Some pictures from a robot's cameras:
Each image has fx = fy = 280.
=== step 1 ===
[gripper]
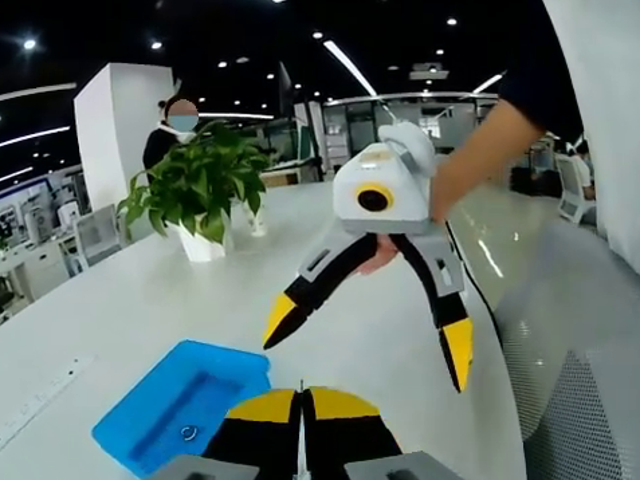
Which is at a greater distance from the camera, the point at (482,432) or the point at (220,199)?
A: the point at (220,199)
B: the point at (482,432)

A

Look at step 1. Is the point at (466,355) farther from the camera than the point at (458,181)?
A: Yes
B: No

B

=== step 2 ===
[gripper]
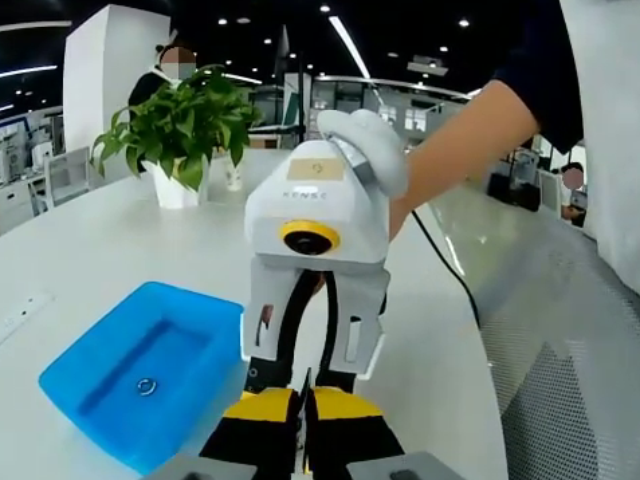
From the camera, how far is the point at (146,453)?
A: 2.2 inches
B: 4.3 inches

B

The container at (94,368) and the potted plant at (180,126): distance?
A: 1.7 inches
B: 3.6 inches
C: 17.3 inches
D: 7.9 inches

C

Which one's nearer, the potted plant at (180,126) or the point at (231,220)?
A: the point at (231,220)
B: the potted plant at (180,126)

B

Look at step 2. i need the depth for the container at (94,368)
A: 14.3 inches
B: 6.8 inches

B

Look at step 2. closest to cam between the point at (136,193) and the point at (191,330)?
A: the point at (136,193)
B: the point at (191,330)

B

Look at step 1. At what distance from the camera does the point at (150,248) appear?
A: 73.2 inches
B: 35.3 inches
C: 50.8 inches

B

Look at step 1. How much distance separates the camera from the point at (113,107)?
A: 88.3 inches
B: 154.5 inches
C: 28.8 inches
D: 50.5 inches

A

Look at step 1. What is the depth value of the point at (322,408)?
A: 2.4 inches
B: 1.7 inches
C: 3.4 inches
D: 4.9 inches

C

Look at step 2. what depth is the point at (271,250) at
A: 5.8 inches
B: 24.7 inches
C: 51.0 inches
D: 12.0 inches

A

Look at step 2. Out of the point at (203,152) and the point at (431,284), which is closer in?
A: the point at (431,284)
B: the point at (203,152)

A

